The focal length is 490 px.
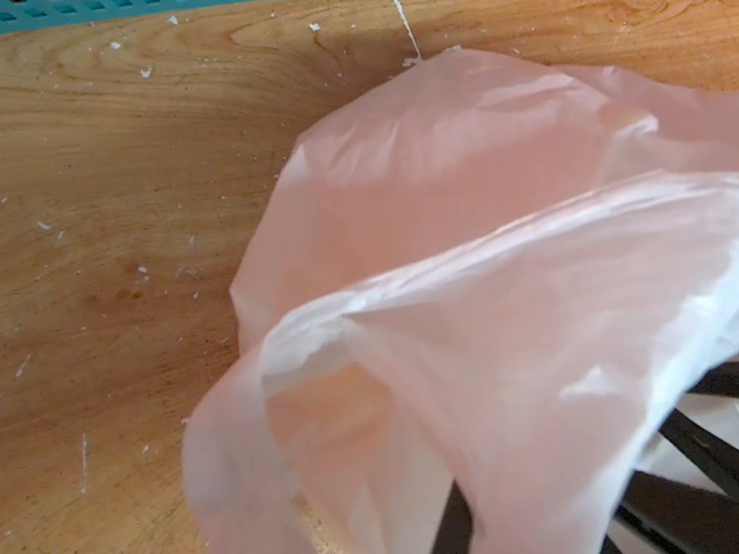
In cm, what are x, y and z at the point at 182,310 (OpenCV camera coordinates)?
(-7.6, 1.2, 23.5)

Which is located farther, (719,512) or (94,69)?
(94,69)

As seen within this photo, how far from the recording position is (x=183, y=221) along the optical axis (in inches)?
9.39

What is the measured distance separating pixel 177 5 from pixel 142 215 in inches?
3.54

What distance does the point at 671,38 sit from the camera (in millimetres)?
255

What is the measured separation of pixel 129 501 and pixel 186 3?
0.199 metres

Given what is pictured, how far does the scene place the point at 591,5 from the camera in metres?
0.255

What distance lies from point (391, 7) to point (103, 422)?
220 millimetres

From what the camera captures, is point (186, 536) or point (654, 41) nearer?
point (186, 536)

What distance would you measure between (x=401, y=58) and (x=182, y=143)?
0.111 m

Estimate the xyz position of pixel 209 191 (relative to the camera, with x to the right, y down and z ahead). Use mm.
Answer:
(-69, -38, 240)

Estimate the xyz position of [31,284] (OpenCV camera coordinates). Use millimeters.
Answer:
(-133, 1, 235)

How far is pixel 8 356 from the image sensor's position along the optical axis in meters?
0.232

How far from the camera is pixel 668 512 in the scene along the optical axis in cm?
11.4

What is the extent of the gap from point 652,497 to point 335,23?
0.237 meters

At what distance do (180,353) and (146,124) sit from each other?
0.097m

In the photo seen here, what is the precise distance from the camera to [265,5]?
9.82 inches

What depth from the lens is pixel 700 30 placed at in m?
0.256

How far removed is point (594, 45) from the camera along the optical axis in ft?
0.830

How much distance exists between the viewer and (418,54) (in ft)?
0.818

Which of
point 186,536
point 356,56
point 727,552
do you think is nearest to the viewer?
point 727,552

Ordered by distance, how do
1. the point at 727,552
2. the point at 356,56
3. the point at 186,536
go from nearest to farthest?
the point at 727,552 → the point at 186,536 → the point at 356,56

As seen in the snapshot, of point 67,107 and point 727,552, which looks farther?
point 67,107
